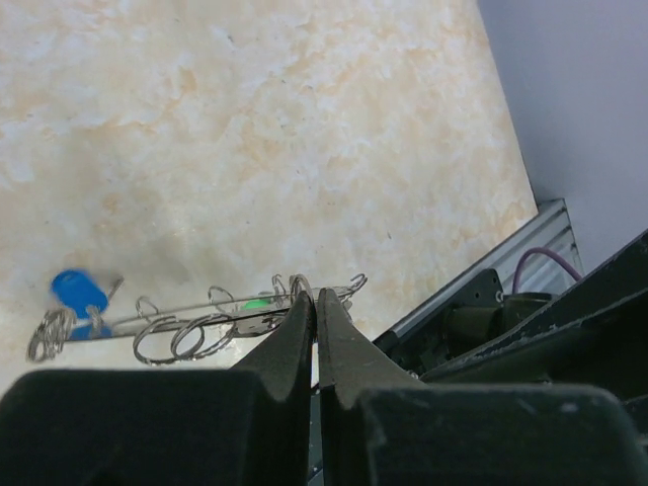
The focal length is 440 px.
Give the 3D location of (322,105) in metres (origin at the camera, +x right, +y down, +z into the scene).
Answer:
(-0.002, -0.129, 0.412)

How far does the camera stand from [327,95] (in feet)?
1.367

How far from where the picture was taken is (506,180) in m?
0.583

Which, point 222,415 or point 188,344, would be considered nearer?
point 222,415

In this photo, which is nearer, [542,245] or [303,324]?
[303,324]

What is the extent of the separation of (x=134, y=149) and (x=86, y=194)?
0.153 feet

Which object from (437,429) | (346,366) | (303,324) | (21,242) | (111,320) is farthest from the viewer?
(111,320)

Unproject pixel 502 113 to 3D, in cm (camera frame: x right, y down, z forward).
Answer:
(24.0, -17.3, 58.8)

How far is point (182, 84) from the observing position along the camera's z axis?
335 mm

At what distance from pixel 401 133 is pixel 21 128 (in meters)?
0.343

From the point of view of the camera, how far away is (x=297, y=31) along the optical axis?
1.312 ft

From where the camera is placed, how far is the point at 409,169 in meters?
0.476

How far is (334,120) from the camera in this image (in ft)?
1.375

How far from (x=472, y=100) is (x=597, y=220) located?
0.271 meters

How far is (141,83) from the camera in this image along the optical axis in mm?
317

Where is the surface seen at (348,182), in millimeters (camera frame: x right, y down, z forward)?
(24, -58, 425)

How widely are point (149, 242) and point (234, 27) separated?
0.634 ft

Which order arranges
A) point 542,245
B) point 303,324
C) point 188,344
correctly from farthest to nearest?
point 542,245
point 188,344
point 303,324

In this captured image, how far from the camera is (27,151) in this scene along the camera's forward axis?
0.274m

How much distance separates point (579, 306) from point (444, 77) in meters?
0.419

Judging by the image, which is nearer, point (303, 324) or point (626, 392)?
point (303, 324)

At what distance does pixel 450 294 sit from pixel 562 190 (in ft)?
0.970

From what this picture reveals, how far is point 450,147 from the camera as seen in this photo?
51.8 cm
